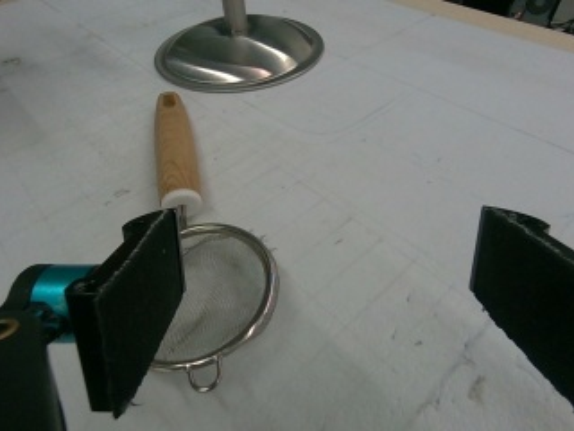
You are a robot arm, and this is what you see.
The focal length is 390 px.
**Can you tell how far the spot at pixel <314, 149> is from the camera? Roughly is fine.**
Roughly 25 cm.

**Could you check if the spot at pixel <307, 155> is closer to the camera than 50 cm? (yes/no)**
Yes.

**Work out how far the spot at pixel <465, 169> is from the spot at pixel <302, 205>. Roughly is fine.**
Roughly 10 cm.

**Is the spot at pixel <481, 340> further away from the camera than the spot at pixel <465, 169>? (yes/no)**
No.

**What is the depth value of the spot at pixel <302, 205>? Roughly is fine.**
Roughly 21 cm.

